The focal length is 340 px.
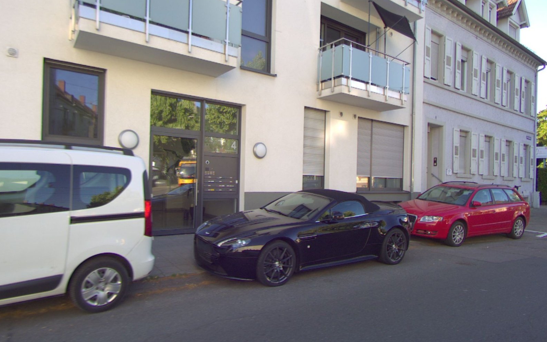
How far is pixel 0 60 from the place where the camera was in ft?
18.4

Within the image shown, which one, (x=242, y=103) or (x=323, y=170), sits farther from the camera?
(x=323, y=170)

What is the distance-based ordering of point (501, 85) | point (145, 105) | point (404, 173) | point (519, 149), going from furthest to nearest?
point (519, 149)
point (501, 85)
point (404, 173)
point (145, 105)

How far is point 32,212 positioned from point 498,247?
836cm

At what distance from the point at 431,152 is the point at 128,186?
45.6 ft

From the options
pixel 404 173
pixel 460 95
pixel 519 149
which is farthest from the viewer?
pixel 519 149

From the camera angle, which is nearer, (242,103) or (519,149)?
(242,103)

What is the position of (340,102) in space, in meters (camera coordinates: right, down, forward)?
(2.08, -2.07, 10.82)

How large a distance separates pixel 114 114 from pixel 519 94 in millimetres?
22146

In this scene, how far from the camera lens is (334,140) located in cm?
1068

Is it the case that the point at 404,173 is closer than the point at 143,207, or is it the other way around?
the point at 143,207

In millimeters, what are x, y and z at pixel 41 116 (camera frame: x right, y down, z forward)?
(-4333, -976, 6172)

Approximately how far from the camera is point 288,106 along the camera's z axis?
31.2 feet

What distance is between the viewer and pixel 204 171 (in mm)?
8189

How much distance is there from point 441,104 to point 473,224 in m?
7.27

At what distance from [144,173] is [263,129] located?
17.1 ft

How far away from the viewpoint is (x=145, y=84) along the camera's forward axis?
7154 millimetres

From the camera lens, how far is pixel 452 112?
15.4 metres

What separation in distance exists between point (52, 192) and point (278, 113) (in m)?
6.63

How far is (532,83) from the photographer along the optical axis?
21462 mm

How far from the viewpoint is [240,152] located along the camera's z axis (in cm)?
865

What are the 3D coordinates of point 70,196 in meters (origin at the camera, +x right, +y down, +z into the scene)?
(-2.14, 0.26, 3.49)

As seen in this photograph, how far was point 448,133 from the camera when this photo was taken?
1516 centimetres
